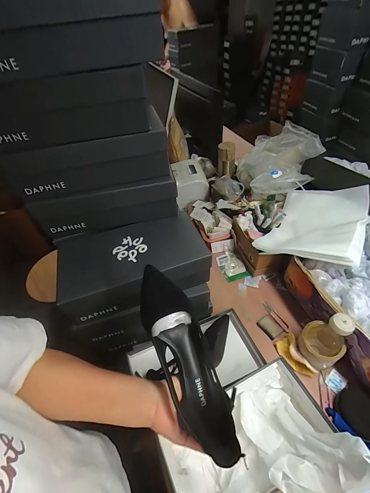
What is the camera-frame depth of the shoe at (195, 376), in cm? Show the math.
Opposite edges: (153, 266), (228, 468)
Physical span parallel to the image plane ≈ 29.7 cm
Apparent span = √((228 - 153)² + (468 - 266)²) = 215 px
Focal length ≈ 240 px
Distance from the camera = focal length · physical span / apparent span = 240 · 29.7 / 215 = 33.2 cm
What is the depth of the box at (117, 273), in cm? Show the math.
Opposite edges: (57, 299), (211, 253)
Physical span parallel to the image plane ≈ 35.2 cm
Apparent span = √((211 - 57)² + (299 - 253)²) = 161 px
Distance from the camera = focal length · physical span / apparent span = 240 · 35.2 / 161 = 52.5 cm
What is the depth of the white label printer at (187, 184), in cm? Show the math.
Opposite edges: (182, 161), (193, 202)
Physical span parallel to the image plane ≈ 18.8 cm
Apparent span = √((193 - 182)² + (202 - 161)²) = 42 px
Distance from the camera = focal length · physical span / apparent span = 240 · 18.8 / 42 = 107.4 cm
